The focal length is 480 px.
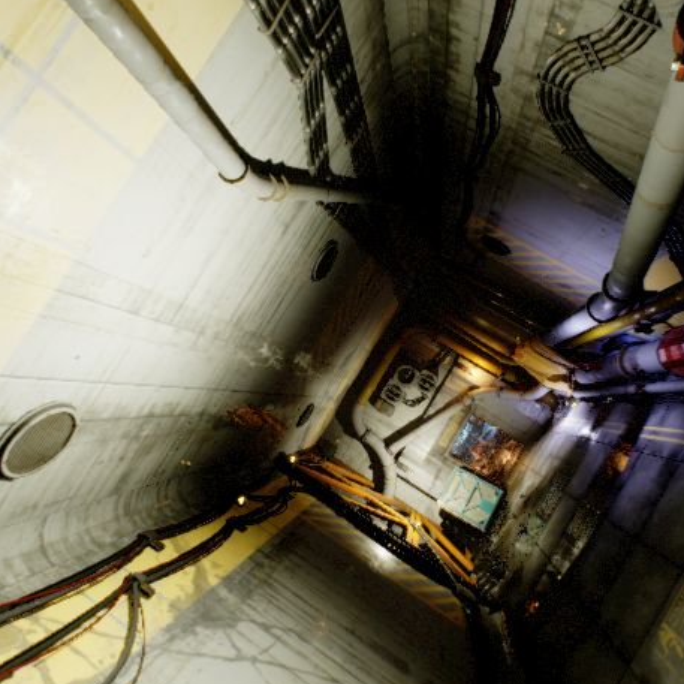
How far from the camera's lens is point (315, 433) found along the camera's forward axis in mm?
17884

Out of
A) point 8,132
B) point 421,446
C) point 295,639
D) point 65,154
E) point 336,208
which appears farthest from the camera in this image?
point 421,446

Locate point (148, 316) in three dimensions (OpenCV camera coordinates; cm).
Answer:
(-205, -27, 538)

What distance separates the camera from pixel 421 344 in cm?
1913

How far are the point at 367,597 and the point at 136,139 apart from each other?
8.52 meters

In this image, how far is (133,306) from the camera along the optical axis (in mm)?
5072

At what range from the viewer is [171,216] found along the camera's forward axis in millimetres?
4820

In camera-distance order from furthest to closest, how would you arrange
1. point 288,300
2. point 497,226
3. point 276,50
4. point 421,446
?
1. point 421,446
2. point 497,226
3. point 288,300
4. point 276,50

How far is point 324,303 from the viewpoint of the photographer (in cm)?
1043

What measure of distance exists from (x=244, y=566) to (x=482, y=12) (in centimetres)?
853

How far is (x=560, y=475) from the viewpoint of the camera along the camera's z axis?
506 inches

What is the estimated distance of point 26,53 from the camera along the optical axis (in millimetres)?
2995

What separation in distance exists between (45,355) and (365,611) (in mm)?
6967

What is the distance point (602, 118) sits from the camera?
6.05 meters

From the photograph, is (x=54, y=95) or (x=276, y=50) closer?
(x=54, y=95)

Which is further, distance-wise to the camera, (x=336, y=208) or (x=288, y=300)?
(x=288, y=300)

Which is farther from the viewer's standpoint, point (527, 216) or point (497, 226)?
point (497, 226)

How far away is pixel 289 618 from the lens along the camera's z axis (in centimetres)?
711

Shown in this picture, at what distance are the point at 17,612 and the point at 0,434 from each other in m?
1.77

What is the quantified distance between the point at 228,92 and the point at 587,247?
7.73m

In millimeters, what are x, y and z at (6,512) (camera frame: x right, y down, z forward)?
(-3346, 1728, 5129)

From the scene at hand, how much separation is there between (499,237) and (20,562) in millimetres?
10720

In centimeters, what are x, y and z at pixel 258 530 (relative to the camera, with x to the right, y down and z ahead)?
(-155, 361, 928)
